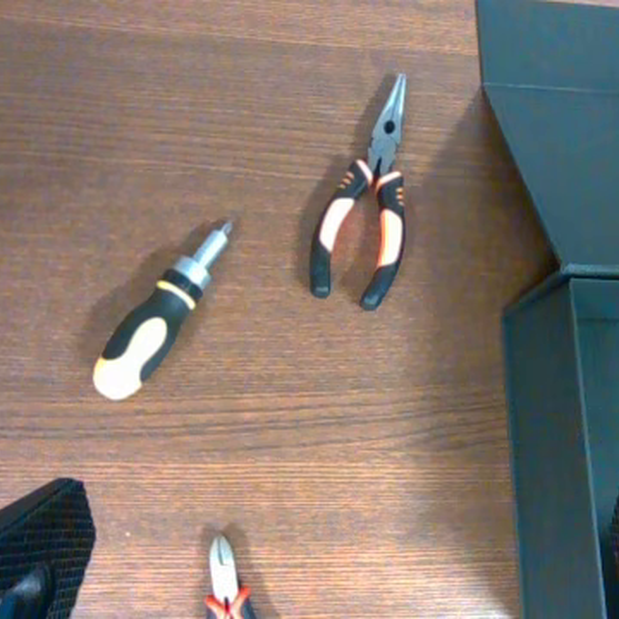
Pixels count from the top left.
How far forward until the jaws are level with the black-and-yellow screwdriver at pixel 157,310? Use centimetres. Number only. 19.7
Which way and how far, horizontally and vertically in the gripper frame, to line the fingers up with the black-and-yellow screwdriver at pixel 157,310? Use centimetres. 10.5 left, 5.9 down
